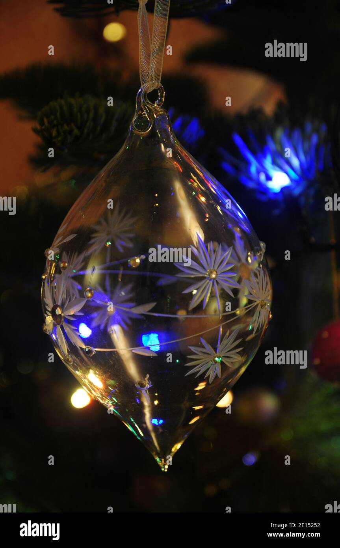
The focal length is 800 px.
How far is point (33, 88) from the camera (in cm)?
36.2
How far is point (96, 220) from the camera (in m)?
0.276
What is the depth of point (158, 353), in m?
0.266
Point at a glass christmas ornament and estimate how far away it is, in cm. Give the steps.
Location: (157, 286)
Edges: (143, 86), (165, 469)
Apparent size = sqrt((165 - 143)**2 + (469 - 86)**2) = 384 px
Physical size ~ 13.0 cm
Depth = focal length * physical size / apparent size = 800 * 13.0 / 384 = 27.1 cm
